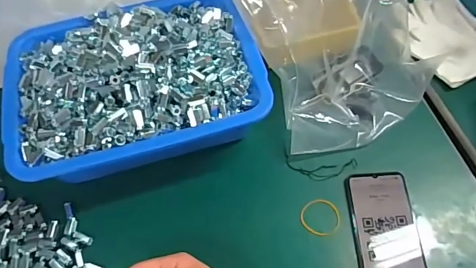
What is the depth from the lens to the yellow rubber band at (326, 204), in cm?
48.2
